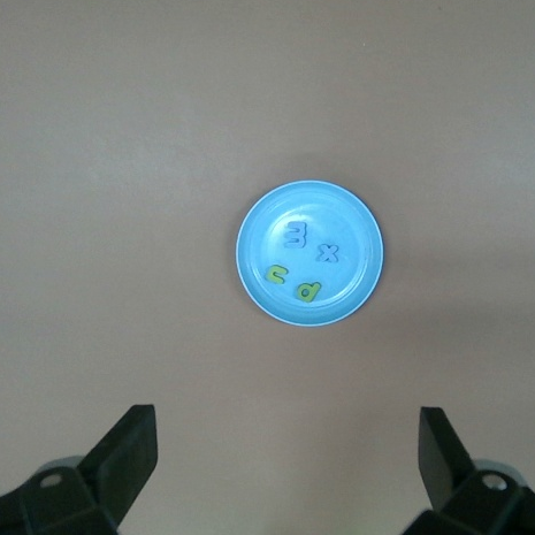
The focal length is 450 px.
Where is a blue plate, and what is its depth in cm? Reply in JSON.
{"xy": [310, 244], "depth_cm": 62.6}
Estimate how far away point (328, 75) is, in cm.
60.2
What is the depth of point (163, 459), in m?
0.674
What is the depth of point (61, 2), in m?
0.586
